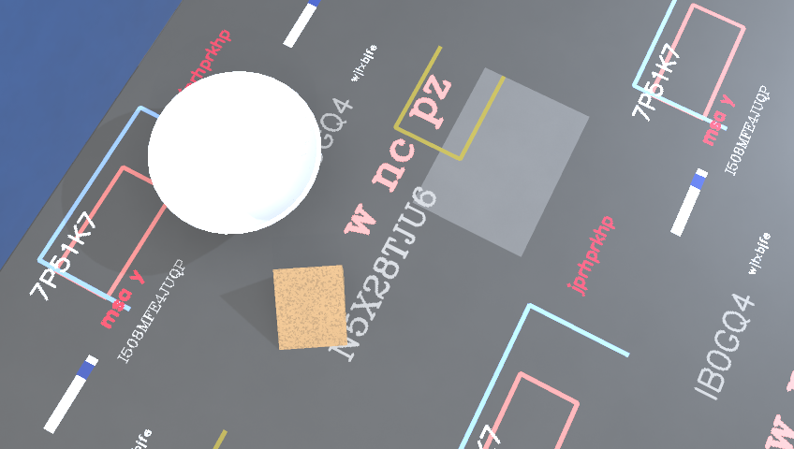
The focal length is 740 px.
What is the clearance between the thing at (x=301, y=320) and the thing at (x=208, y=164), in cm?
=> 2.7 centimetres
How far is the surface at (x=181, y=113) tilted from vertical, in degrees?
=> 32°
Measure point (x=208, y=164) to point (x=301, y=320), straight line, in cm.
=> 12.5 centimetres
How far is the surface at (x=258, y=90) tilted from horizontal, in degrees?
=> 57°
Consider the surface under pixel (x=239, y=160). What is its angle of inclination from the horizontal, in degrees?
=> 0°
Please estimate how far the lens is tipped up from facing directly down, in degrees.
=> 15°
